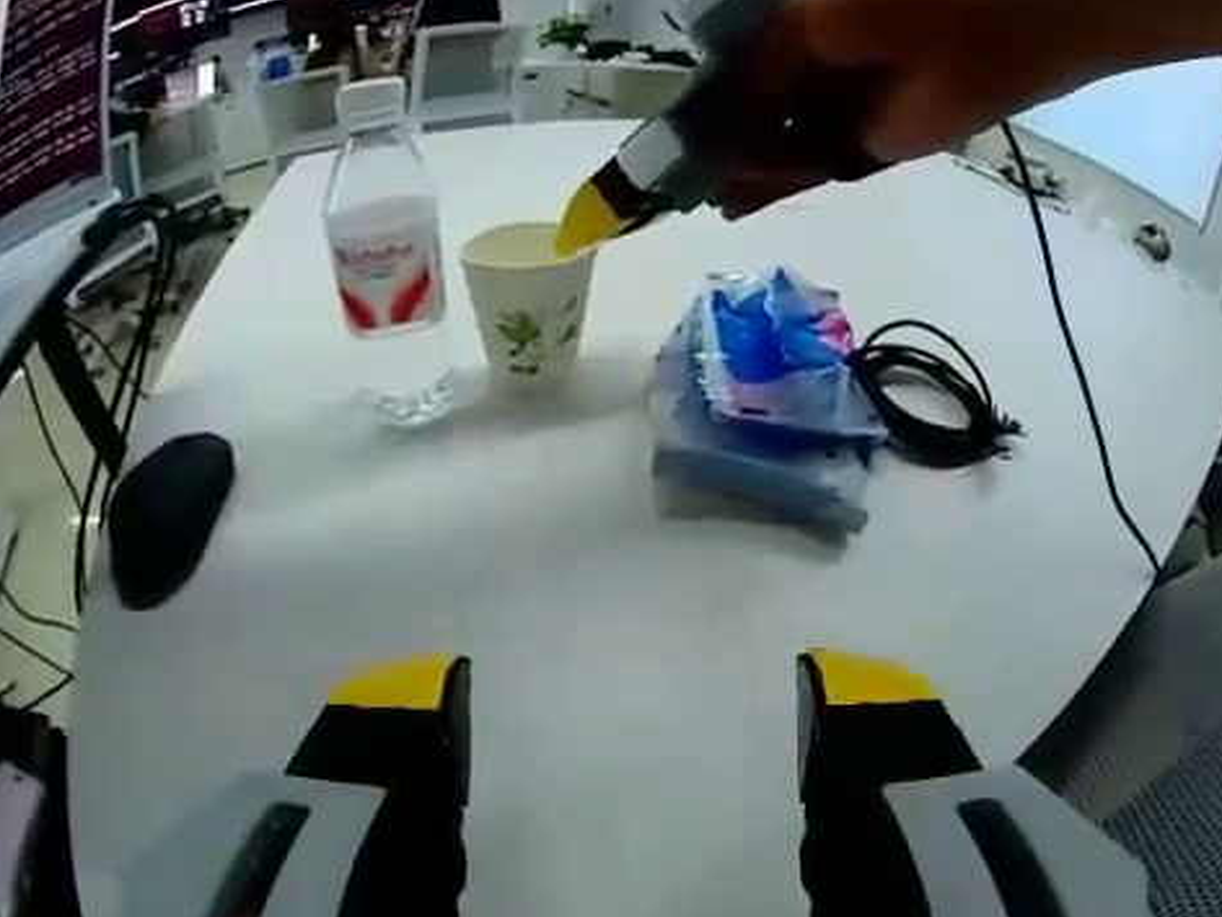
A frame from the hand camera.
**24 millimetres of clearance, enough for the paper cup?**
no

**How far is it from the paper cup at (529, 294) over to the black mouse at (179, 516)? A rough figure will do.**
approximately 208 millimetres

